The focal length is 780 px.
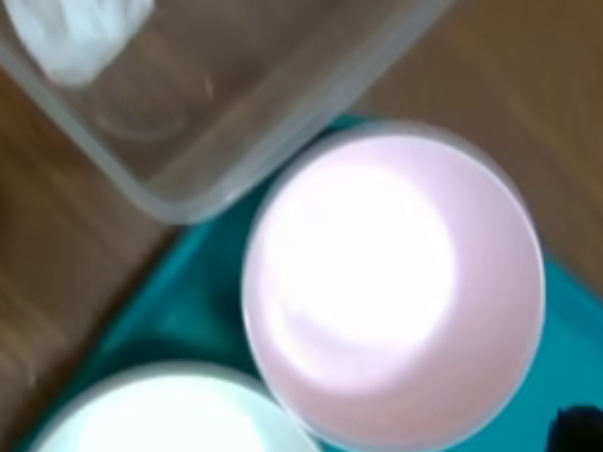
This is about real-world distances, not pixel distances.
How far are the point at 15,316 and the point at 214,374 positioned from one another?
84 mm

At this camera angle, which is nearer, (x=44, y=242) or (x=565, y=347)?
(x=44, y=242)

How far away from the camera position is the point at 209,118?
321 mm

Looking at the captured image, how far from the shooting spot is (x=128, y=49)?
30.9 centimetres

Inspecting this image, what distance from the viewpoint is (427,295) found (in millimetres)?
345

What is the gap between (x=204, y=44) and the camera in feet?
1.05

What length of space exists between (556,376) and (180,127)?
0.662 feet

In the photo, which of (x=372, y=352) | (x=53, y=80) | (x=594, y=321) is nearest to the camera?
(x=53, y=80)

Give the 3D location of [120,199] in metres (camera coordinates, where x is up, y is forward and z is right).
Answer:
(0.011, 0.313, -0.075)

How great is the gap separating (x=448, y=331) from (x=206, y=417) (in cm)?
10.8

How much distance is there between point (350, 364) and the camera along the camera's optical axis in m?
0.33

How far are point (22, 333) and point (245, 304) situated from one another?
9.6 centimetres

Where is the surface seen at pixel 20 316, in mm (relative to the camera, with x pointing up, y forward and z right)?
(-37, 303, -113)

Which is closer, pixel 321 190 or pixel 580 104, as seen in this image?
pixel 321 190

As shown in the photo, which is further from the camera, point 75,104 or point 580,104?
point 580,104

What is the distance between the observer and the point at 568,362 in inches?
14.80

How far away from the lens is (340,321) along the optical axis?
332mm

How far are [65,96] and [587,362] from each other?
0.26m

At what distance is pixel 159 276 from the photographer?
30.9 centimetres

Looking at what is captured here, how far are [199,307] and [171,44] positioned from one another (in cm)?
10.9

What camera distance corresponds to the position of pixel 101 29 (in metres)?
0.29

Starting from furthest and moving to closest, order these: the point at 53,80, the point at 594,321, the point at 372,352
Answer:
the point at 594,321 > the point at 372,352 > the point at 53,80

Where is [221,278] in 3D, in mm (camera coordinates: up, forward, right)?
(-21, 322, -34)
